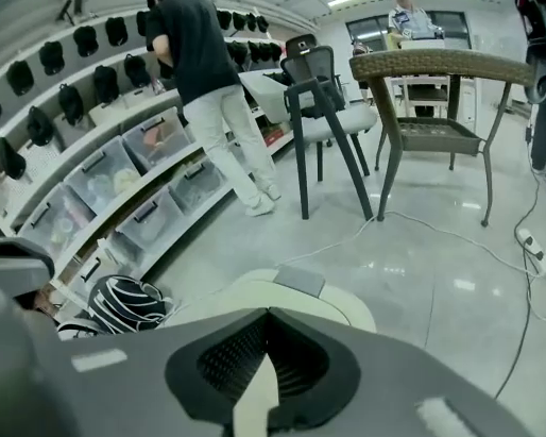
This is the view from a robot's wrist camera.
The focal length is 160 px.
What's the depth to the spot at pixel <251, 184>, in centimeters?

99.7 cm

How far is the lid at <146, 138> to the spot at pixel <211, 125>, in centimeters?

48.4 cm

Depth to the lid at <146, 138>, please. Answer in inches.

32.4 in

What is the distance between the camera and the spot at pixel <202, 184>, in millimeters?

1181 mm

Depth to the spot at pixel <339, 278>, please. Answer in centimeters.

57.1 cm

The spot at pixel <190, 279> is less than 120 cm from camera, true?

yes

